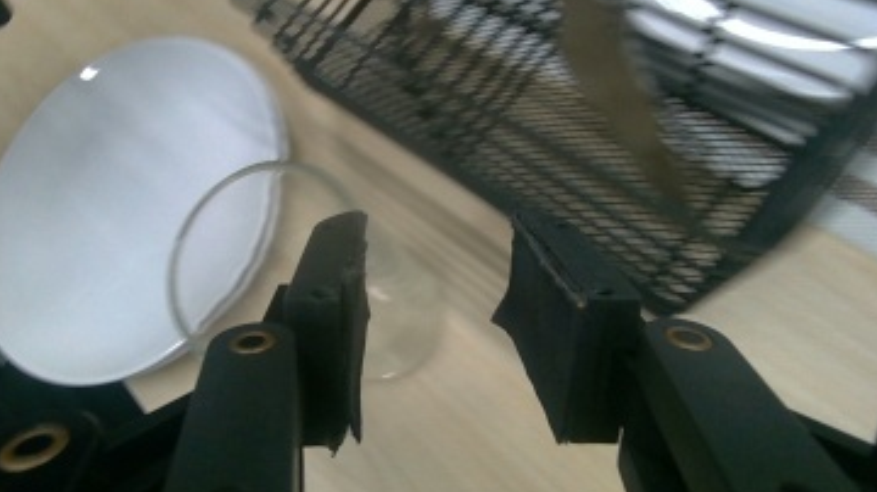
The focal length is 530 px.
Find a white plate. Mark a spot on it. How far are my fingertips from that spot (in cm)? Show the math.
Where the fingertips would meet: pixel (434, 246), depth ≈ 11.2 cm
White plate: pixel (162, 120), depth ≈ 31.7 cm
Forward = object depth − fingertip depth = 31.7 − 11.2 = 20.5 cm
Right of the fingertips ≈ -14.7 cm
Down from the fingertips ≈ -6.4 cm
Distance = √(forward² + right² + down²) = √(20.5² + (-14.7)² + (-6.4)²) = 26.0 cm
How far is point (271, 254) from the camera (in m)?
0.277
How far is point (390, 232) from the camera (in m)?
0.262
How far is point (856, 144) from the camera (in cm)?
10.0
